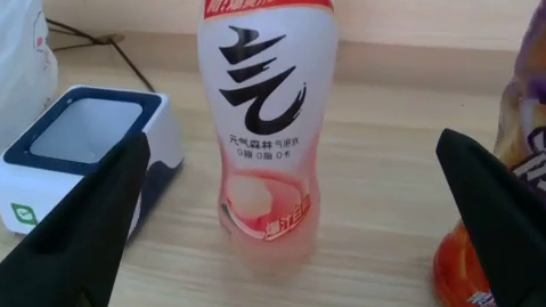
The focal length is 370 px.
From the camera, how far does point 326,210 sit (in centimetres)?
29.1

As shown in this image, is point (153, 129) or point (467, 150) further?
point (153, 129)

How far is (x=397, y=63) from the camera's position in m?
0.481

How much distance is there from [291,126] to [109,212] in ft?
0.328

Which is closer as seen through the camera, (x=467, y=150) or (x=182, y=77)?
(x=467, y=150)

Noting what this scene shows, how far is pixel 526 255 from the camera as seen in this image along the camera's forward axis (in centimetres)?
8.1

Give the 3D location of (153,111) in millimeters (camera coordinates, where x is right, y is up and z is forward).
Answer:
(-93, 32, 288)

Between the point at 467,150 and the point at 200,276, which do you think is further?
the point at 200,276

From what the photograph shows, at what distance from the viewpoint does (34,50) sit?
351 millimetres

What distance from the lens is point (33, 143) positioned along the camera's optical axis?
0.880 ft

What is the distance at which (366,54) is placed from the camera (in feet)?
1.656

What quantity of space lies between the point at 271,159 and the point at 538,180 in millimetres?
112

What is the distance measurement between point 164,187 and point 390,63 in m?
0.327

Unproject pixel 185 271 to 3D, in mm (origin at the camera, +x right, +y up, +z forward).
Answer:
(-59, -79, 250)

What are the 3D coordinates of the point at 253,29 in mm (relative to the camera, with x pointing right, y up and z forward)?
(-8, 48, 146)

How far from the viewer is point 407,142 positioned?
1.169 feet

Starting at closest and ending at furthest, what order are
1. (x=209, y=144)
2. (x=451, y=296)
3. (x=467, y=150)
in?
(x=467, y=150) < (x=451, y=296) < (x=209, y=144)

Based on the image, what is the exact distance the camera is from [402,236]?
270 millimetres

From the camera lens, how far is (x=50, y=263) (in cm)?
7.3

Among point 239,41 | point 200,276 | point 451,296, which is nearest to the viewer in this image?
point 239,41

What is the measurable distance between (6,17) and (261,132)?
29.1 cm

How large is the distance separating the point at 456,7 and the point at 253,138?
0.432 meters

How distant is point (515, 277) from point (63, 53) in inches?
24.32
